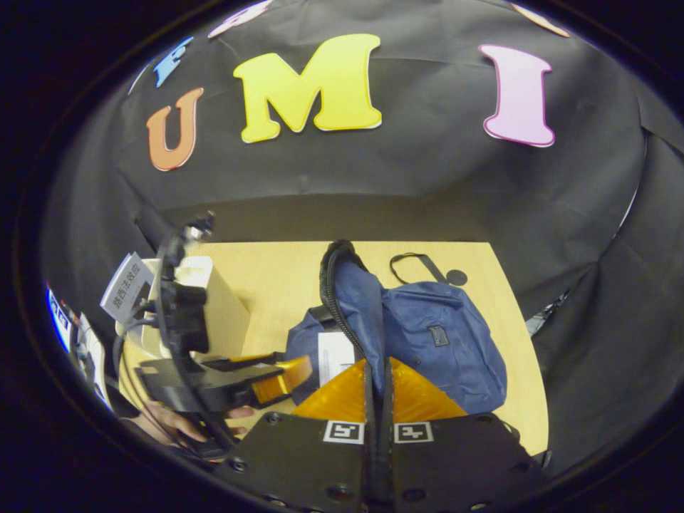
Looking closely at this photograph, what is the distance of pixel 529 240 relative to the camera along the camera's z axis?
536 mm

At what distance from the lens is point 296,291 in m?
0.590

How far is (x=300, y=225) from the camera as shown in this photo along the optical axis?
69.2 cm

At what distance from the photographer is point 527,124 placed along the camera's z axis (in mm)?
297

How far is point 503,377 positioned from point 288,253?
2.189 feet

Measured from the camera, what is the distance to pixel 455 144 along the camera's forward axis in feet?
1.362

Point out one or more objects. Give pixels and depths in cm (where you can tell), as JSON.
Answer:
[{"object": "wooden table", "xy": [281, 278], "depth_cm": 63.6}, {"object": "book", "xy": [128, 288]}, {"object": "bookshelf", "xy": [209, 298]}]

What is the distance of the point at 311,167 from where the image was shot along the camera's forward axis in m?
0.552

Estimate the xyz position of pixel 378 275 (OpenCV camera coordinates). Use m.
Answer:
(0.094, 0.054, 0.595)

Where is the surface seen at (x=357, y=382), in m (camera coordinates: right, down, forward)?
(0.006, 0.073, 0.104)

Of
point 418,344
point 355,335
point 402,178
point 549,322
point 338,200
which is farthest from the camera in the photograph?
point 549,322

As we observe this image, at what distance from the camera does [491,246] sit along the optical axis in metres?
0.629

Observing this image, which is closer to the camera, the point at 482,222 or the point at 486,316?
the point at 486,316

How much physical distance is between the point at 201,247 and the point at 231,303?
0.532 meters

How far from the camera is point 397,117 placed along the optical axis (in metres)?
0.416

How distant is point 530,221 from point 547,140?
0.284 m

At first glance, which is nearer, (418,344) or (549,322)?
(418,344)

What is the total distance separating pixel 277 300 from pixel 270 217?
0.286 meters
